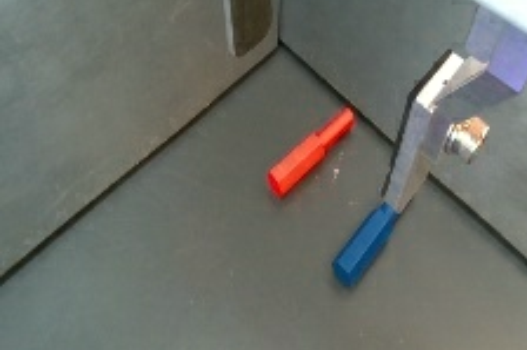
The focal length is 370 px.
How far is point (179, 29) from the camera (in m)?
0.371
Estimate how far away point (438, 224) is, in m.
0.333
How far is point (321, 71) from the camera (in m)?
0.410
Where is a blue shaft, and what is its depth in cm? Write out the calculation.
Pixel: (375, 231)
Edges: (353, 235), (377, 253)
Apparent size = sqrt((377 - 353)**2 + (253 - 235)**2) = 30 px
True size ~ 2.4 cm
Depth = focal length * true size / apparent size = 370 * 2.4 / 30 = 29.6 cm
